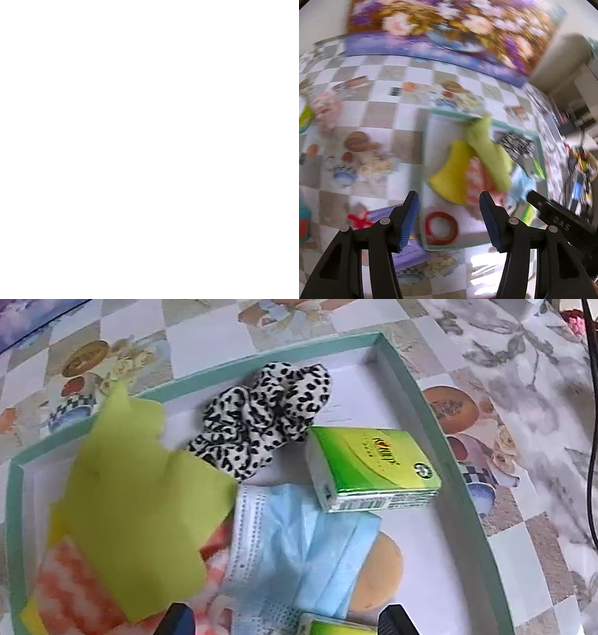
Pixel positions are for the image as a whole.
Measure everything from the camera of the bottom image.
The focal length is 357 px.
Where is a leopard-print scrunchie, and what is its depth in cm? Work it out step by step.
Location: (265, 414)
Edges: (202, 459), (326, 369)
Size in pixels = √((326 − 202)² + (459 − 369)²) = 153 px
Actual size ≈ 8.6 cm
Depth = focal length × actual size ÷ size in pixels = 357 × 8.6 ÷ 153 = 20.1 cm
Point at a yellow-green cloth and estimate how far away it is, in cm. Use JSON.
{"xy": [143, 507], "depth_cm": 18.0}
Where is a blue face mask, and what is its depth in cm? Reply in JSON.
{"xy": [300, 554], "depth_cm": 17.2}
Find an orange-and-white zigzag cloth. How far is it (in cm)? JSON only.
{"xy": [73, 600], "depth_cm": 14.8}
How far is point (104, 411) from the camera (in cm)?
19.6
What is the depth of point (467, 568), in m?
0.19
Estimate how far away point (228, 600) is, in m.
0.17
